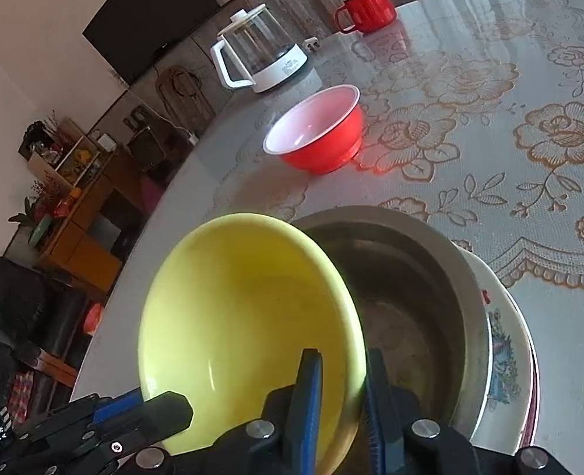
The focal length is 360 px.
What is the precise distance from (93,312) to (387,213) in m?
2.620

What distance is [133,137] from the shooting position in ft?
8.615

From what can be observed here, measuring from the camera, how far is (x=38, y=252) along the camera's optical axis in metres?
2.371

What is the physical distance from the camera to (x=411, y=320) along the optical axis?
0.525ft

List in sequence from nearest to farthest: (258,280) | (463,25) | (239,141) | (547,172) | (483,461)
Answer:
1. (483,461)
2. (258,280)
3. (547,172)
4. (463,25)
5. (239,141)

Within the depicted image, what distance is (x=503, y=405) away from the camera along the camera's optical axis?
11.1cm

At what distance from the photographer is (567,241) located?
0.558 feet

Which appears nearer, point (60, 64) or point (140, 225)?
point (60, 64)

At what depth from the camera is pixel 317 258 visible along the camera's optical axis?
0.128 metres

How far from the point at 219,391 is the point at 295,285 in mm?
68

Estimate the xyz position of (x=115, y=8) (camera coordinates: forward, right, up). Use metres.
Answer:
(1.815, -1.224, 1.524)

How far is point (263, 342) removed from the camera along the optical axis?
169mm

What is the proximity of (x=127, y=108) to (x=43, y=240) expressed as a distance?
1.219 meters

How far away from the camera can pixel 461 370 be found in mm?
107

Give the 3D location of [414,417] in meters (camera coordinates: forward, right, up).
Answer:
(0.078, 0.030, -0.045)

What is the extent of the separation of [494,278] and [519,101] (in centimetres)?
22.9

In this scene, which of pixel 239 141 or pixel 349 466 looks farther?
pixel 239 141

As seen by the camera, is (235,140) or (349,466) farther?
(235,140)

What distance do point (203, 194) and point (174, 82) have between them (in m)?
2.080

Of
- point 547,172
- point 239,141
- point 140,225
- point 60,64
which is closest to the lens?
point 547,172

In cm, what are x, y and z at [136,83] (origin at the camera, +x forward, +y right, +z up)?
(230.3, -117.6, 114.2)

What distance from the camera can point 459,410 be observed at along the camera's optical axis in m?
0.097

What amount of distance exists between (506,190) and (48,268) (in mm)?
2986
